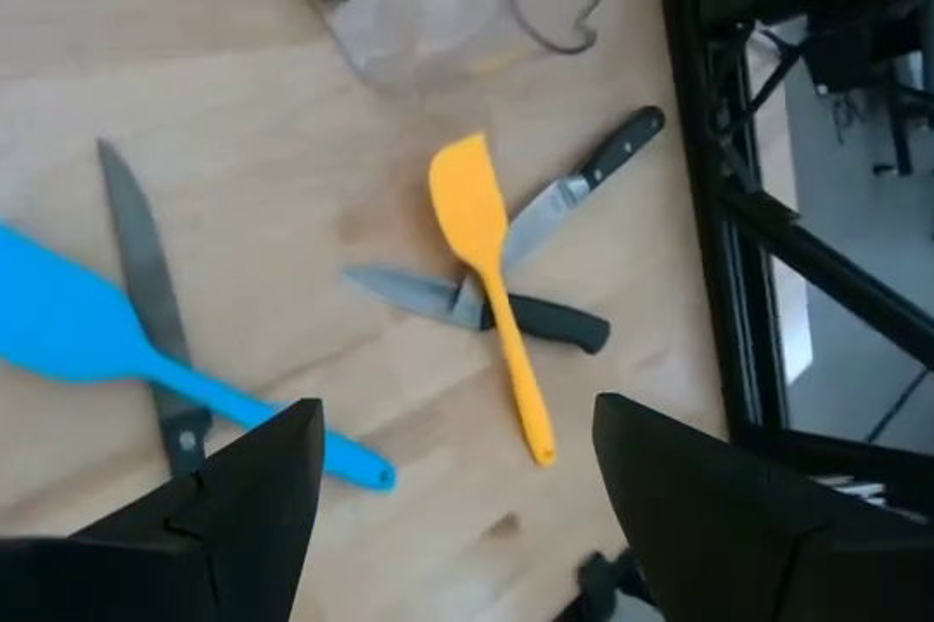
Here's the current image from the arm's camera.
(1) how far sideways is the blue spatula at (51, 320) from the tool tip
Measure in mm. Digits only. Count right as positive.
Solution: -133
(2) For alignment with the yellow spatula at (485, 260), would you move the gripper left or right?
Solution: right
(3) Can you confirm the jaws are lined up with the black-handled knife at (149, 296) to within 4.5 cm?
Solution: no
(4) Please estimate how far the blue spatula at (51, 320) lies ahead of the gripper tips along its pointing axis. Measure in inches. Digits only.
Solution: 3.3
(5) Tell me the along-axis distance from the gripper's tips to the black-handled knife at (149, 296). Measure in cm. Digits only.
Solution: 11.3
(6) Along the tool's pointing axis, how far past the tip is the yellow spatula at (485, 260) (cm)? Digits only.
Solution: 19.1
